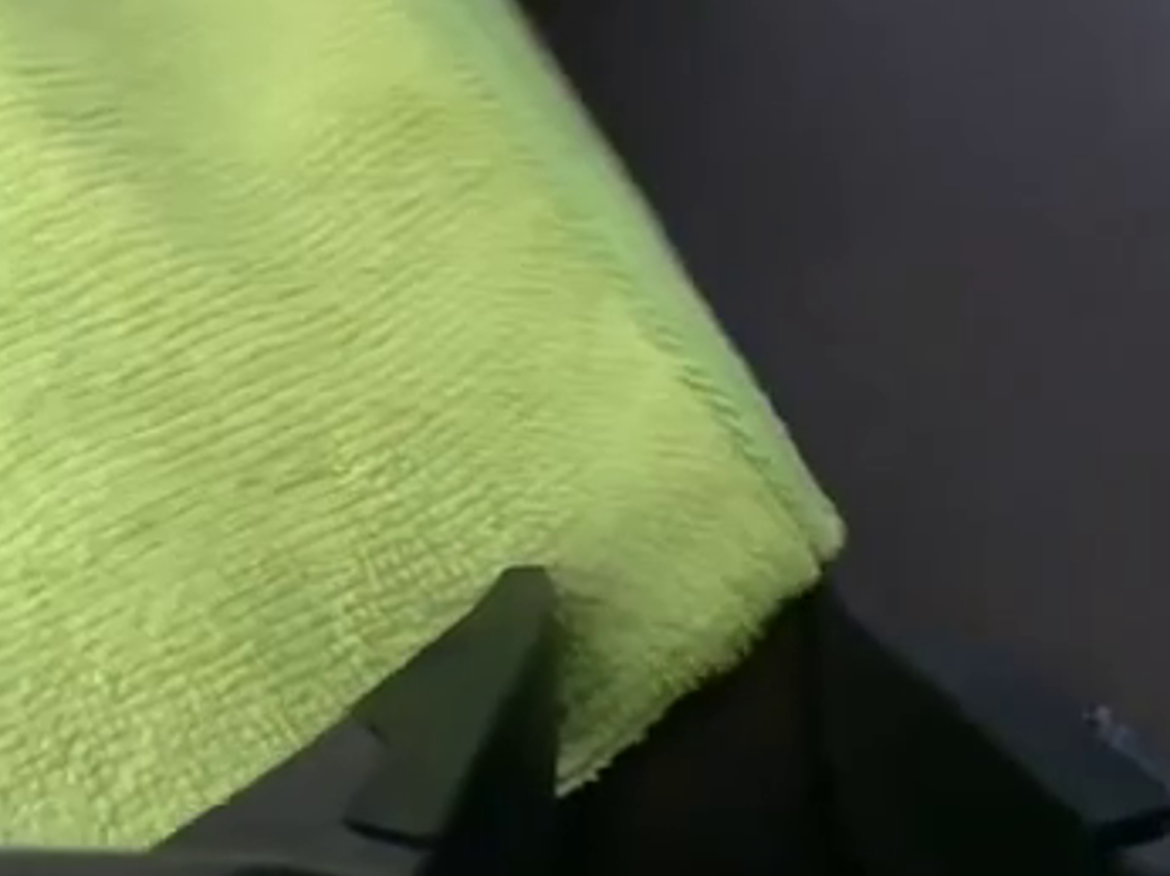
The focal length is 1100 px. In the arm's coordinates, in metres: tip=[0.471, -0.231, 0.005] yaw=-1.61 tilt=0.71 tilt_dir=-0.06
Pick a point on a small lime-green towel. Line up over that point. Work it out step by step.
Small lime-green towel: at (103, 319)
Going straight down, the gripper lands at: (691, 640)
Error right in the image ≈ -0.063 m
Error up in the image ≈ 0.036 m
Image right, in the arm's axes = (cos(yaw), sin(yaw)) = (cos(-1.61), sin(-1.61)) = (-0.039, -0.999)
Image up, in the arm's axes = (-sin(yaw), cos(yaw)) = (0.999, -0.039)
Move = error right × image right + error up × image up = -0.063 × (-0.039, -0.999) + 0.036 × (0.999, -0.039) = (0.038, 0.062) m
New position = tip + move = (0.471, -0.231) + (0.038, 0.062) = (0.509, -0.169) m
Length of the move = √(0.038² + 0.062²) = 0.073 m
Lined up to begin with (within 0.02 m)? 0.073 ≥ 0.02, so no
